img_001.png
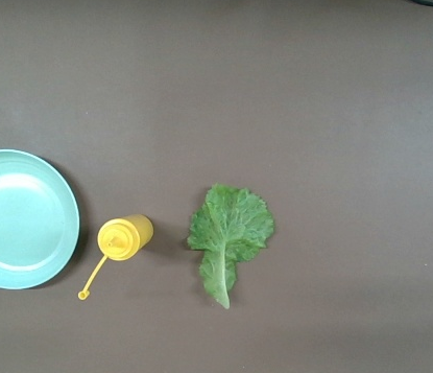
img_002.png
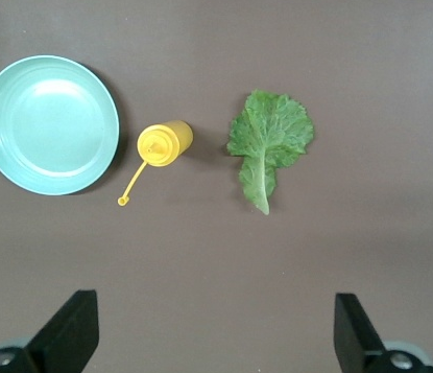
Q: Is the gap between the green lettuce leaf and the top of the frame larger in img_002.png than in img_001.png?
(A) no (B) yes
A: A
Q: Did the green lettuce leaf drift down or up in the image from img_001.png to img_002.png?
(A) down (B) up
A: B
